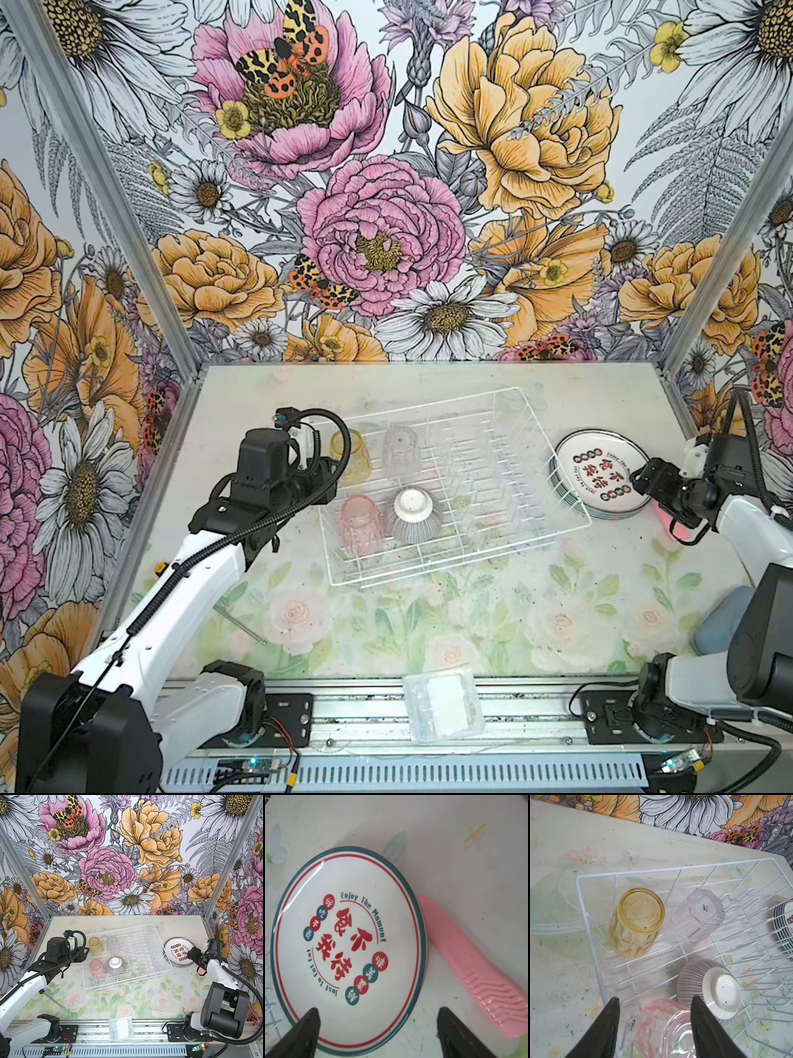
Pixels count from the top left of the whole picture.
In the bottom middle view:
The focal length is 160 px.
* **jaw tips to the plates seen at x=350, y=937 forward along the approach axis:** 9.3 cm.
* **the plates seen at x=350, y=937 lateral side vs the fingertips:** Left.
